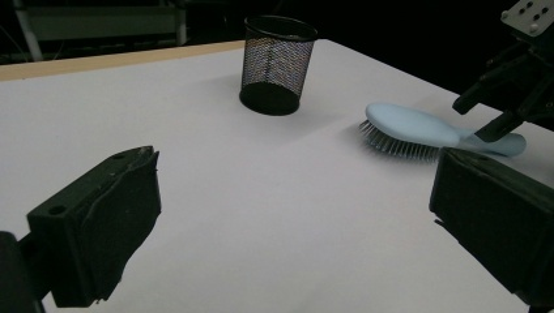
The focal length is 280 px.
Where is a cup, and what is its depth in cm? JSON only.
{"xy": [280, 42], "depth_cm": 30.3}
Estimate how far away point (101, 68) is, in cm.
41.8
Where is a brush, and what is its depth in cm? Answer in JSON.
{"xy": [407, 133], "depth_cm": 30.2}
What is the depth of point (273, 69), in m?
0.326
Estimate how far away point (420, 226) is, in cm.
25.4
